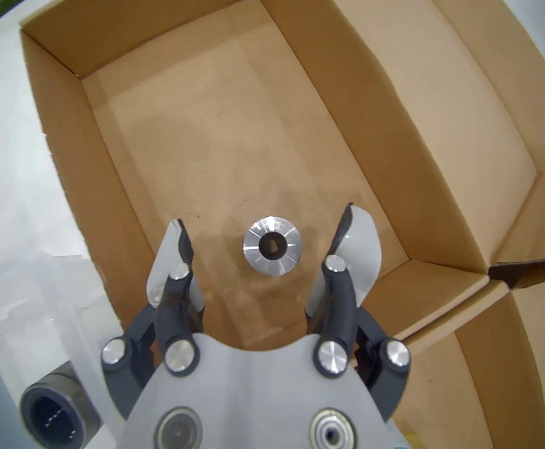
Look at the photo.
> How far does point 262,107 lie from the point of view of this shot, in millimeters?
approximately 186 millimeters
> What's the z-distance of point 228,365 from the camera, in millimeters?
approximately 56 millimeters
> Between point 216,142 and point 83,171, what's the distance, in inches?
approximately 4.0 inches
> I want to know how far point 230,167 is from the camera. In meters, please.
approximately 0.182 meters
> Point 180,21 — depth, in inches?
approximately 7.4 inches
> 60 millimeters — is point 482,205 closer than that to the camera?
no
